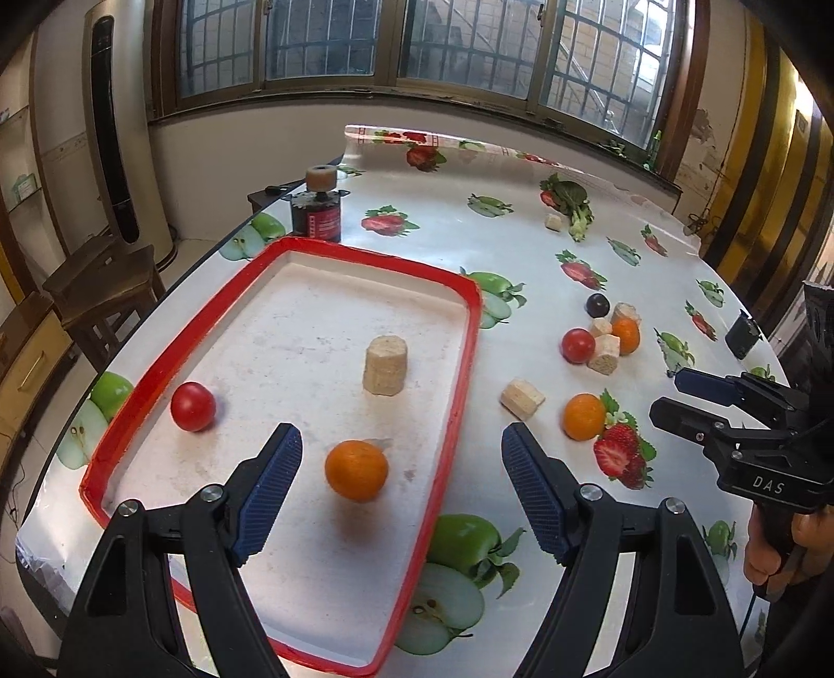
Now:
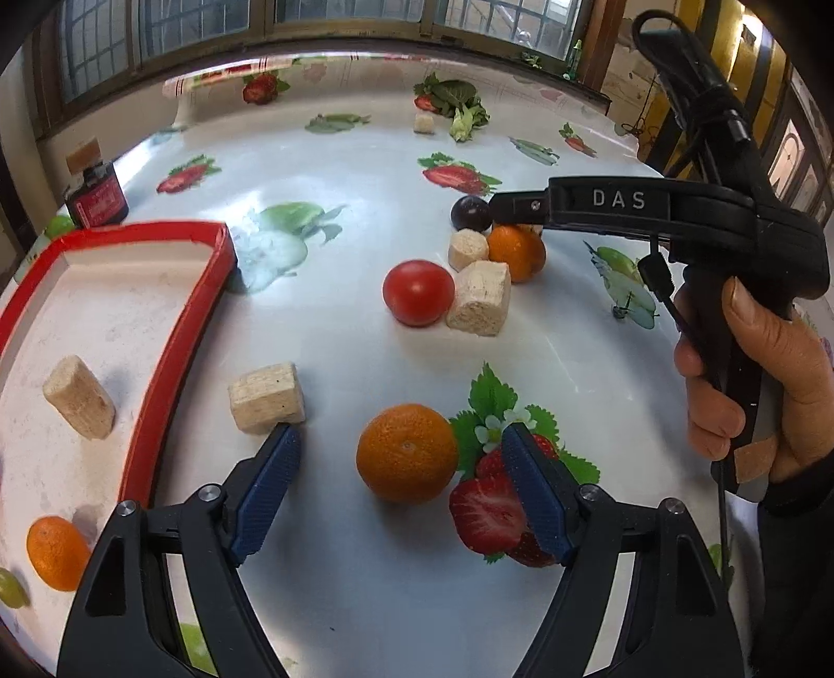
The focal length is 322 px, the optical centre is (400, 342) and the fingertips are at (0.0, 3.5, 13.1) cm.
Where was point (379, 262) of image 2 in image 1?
[551, 325]
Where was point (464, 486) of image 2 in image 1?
[599, 442]
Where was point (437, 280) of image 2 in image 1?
[589, 340]
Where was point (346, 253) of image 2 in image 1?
[533, 316]
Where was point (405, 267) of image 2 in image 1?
[575, 331]
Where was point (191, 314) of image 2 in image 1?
[475, 334]
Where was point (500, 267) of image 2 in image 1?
[617, 339]
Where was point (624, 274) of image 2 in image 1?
[676, 351]
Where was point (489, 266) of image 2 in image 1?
[612, 337]
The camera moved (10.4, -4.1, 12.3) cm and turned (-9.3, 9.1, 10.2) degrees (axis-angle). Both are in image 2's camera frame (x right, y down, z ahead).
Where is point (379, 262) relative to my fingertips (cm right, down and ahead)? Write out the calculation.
In image 1: (551, 325)
Lens distortion: too large to triangulate
Depth by eye ≈ 18.2 cm
Right of the camera = (x − centre x) × depth ÷ focal length = (379 − 400) × 18.2 ÷ 322 = -1.2 cm
Down from the camera = (y − centre y) × depth ÷ focal length = (262 − 342) × 18.2 ÷ 322 = -4.5 cm
Offset = (right, down, depth) − fingertips = (-1.2, -4.5, 18.2) − (0.0, 3.5, 13.1) = (-1.2, -8.0, 5.1) cm
Between the fingers? no
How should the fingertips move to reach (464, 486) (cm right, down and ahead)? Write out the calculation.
In image 1: (599, 442)
Lens distortion: large, but it has little effect on this depth
Without the rotation = (599, 442) rotated by (9.3, -9.1, -10.2) degrees = (538, 353)
Shift in y = 353 − 486 = -133 px
Pixels from centre = 353 − 342 = 11 px
Depth = (focal length × move down − pixels from centre × move ahead) ÷ shift = (322 × (-4.1) − 11 × 12.3) ÷ (-133) = (-1320.2 − 135.3) ÷ (-133) = -1455.5 ÷ (-133) = 10.9 cm
Right of the camera ≈ 2.4 cm
Down from the camera ≈ 5.4 cm
Offset = (right, down, depth) − fingertips = (2.4, 5.4, 10.9) − (0.0, 3.5, 13.1) = (2.4, 1.9, -2.2) cm
Between the fingers? maybe
